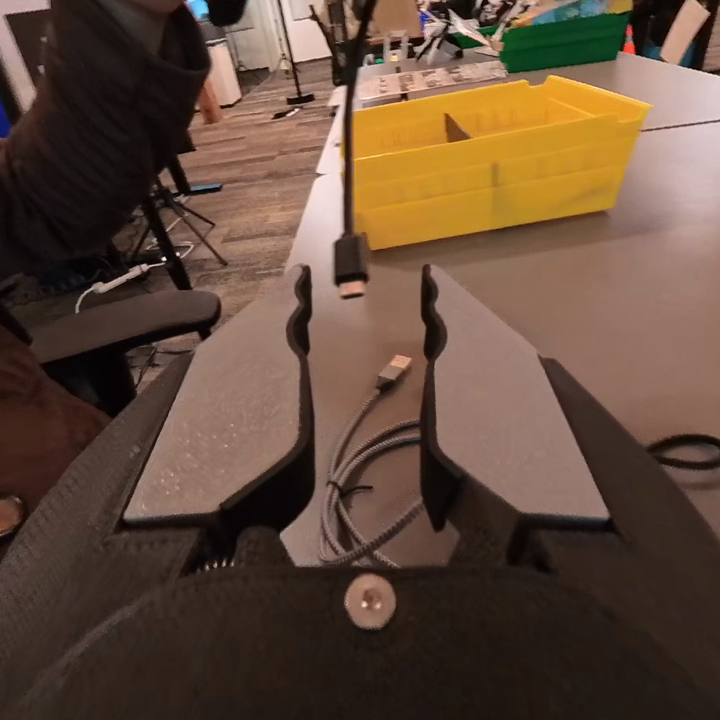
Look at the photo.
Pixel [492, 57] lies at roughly 49.5in from the camera.
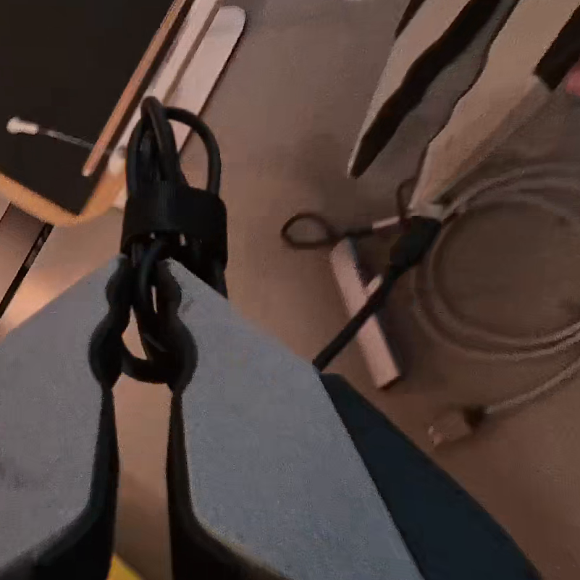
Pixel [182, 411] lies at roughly 3.4in from the camera.
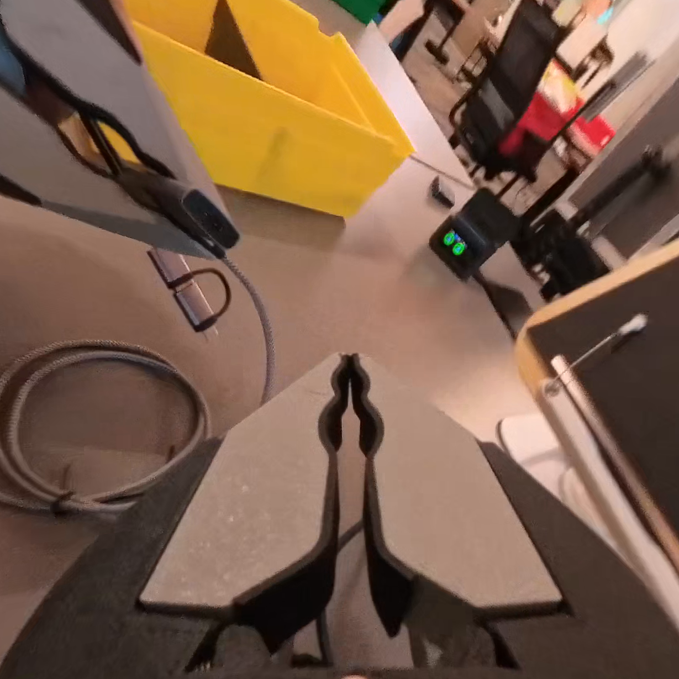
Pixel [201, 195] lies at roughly 7.4in from the camera.
